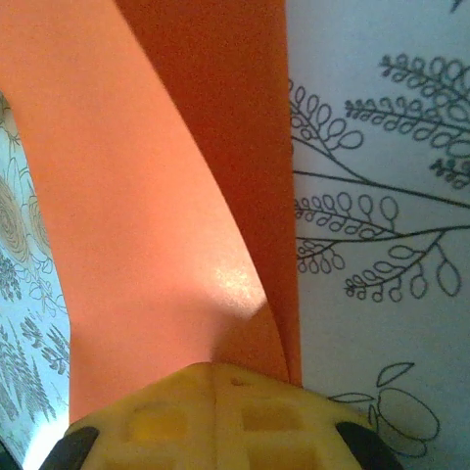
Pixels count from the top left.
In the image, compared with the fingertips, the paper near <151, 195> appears higher.
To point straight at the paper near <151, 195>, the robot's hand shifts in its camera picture up.
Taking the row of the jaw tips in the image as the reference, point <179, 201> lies above it.
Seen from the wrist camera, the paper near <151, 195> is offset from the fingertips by 1.5 cm left.
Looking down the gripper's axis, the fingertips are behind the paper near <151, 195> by 1.2 cm.
